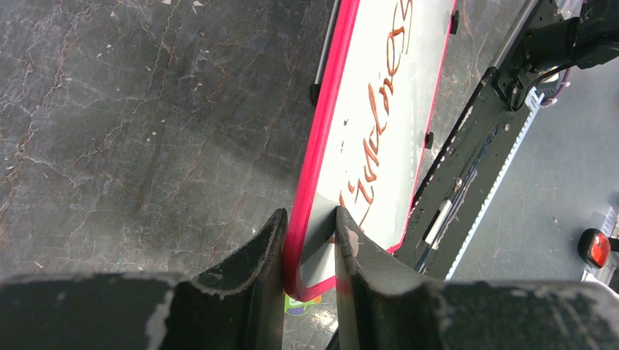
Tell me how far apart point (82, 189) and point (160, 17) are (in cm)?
16.1

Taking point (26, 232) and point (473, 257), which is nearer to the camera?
point (26, 232)

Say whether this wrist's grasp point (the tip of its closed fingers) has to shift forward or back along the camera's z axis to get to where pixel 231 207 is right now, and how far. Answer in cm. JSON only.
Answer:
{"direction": "forward", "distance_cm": 16.4}

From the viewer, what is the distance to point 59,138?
24.9 centimetres

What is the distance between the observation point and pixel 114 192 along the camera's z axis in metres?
0.268

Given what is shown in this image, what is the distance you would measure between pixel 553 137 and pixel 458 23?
1.012 feet

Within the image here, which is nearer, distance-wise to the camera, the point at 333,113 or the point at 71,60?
the point at 333,113

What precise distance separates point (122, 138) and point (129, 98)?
0.114 feet

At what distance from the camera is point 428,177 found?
42.9 cm

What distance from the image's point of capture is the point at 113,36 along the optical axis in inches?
10.21

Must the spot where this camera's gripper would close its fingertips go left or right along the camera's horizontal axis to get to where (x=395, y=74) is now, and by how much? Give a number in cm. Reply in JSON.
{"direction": "right", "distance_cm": 5.3}

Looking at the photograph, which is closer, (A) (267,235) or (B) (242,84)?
(A) (267,235)

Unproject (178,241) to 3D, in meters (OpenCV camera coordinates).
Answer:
(-0.127, 0.062, 0.294)

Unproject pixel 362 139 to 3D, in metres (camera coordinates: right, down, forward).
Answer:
(0.024, -0.018, 0.159)

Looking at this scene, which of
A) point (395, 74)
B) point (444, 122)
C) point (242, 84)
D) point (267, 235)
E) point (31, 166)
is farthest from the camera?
point (444, 122)

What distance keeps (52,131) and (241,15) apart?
191 millimetres

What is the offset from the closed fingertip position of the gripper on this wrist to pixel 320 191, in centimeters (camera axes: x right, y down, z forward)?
(0.4, -1.3, -2.8)

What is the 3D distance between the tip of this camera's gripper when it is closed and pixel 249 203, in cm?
18.4

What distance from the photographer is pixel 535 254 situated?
55.4cm

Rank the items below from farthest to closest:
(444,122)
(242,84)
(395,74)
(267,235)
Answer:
(444,122)
(242,84)
(395,74)
(267,235)

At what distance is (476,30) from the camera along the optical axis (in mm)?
448

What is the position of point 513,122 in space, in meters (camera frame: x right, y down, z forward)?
(0.316, -0.084, 0.497)

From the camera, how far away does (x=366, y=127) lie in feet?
0.525

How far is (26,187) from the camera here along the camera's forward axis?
242mm

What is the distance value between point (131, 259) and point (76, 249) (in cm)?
4.2

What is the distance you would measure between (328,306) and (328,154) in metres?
0.300

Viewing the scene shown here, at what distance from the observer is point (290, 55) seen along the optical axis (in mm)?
328
